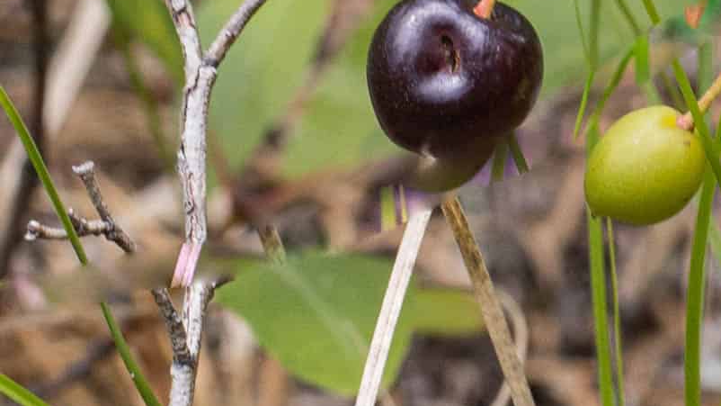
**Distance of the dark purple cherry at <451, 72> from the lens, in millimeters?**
132 millimeters

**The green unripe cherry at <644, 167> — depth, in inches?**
5.2 inches

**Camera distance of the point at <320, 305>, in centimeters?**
20.8 centimeters

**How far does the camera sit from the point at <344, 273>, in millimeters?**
215 millimeters

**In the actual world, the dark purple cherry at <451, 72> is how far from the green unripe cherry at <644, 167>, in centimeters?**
1.5 centimeters

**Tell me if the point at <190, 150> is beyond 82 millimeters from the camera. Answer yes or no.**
yes

